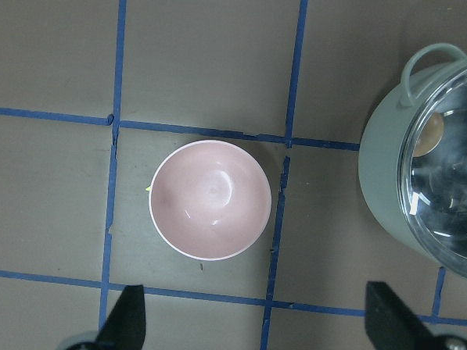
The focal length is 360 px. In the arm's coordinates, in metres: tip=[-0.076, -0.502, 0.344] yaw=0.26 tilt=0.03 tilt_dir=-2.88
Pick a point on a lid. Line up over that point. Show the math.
Lid: at (435, 170)
Where the gripper would land: (240, 181)
Gap right in the picture ≈ 0.246 m
Gap up in the picture ≈ 0.016 m
Picture right, in the arm's axes = (cos(yaw), sin(yaw)) = (cos(0.26), sin(0.26)) = (0.966, 0.257)
Picture up, in the arm's axes = (-sin(yaw), cos(yaw)) = (-0.257, 0.966)
Move = gap right × picture right + gap up × picture up = 0.246 × (0.966, 0.257) + 0.016 × (-0.257, 0.966) = (0.234, 0.079) m
New position = tip + move = (-0.076, -0.502) + (0.234, 0.079) = (0.158, -0.423) m
Distance to move = √(0.234² + 0.079²) = 0.247 m
Lined up already (within 0.02 m)? 0.247 ≥ 0.02, so no
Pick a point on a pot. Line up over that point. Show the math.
Pot: at (404, 138)
Where the gripper would land: (240, 181)
Gap right in the picture ≈ 0.167 m
Gap up in the picture ≈ 0.060 m
Picture right, in the arm's axes = (cos(yaw), sin(yaw)) = (cos(0.26), sin(0.26)) = (0.966, 0.257)
Picture up, in the arm's axes = (-sin(yaw), cos(yaw)) = (-0.257, 0.966)
Move = gap right × picture right + gap up × picture up = 0.167 × (0.966, 0.257) + 0.060 × (-0.257, 0.966) = (0.146, 0.101) m
New position = tip + move = (-0.076, -0.502) + (0.146, 0.101) = (0.070, -0.401) m
Distance to move = √(0.146² + 0.101²) = 0.178 m
Lined up already (within 0.02 m)? 0.178 ≥ 0.02, so no
